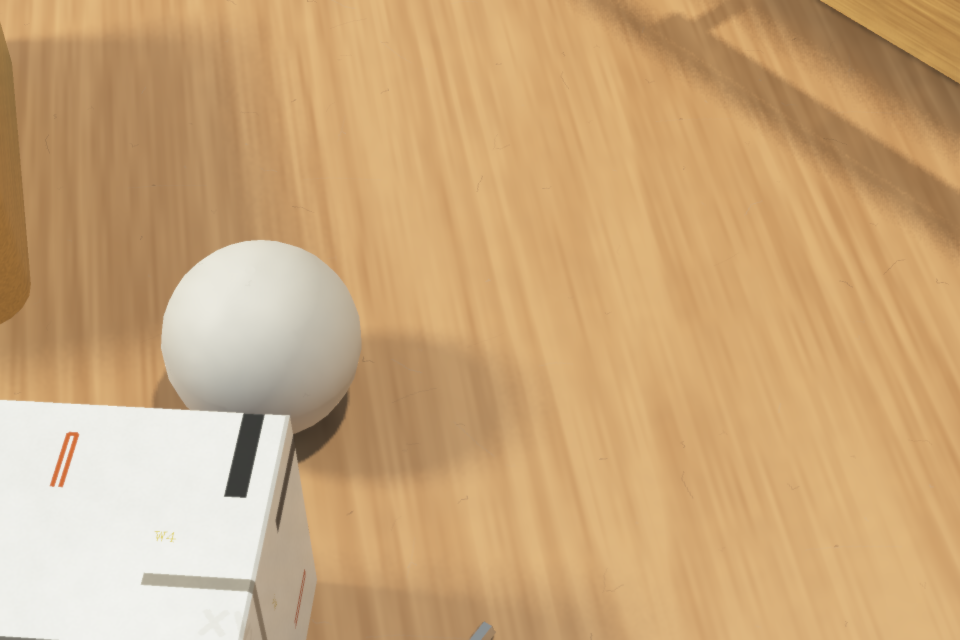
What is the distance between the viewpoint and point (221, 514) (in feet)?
1.235

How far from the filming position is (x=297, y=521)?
0.412 metres

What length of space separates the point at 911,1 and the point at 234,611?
31.4 cm

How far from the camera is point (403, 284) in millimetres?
515

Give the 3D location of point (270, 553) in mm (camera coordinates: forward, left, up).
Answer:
(381, 46, -51)

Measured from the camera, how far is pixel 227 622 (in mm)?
358

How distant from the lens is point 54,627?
14.09 inches

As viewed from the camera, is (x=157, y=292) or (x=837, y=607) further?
(x=157, y=292)

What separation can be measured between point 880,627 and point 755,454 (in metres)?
0.060

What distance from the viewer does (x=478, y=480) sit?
466mm

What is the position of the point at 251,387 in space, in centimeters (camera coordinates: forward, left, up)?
(44.2, 5.8, -1.7)

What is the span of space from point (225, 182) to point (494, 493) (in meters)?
0.149

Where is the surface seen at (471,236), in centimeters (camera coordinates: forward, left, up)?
(52.8, 0.3, 2.5)

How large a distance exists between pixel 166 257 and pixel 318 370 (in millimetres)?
100

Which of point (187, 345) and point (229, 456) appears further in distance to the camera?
point (187, 345)

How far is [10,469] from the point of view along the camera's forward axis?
1.267ft

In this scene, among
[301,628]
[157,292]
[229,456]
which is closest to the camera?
[229,456]

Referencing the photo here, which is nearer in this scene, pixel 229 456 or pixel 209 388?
pixel 229 456

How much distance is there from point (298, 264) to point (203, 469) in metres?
0.083

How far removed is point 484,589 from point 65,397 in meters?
0.135

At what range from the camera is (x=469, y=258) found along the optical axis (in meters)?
0.522

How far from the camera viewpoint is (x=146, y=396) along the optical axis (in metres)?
0.488

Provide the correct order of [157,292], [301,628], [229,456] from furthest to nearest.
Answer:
[157,292] > [301,628] > [229,456]
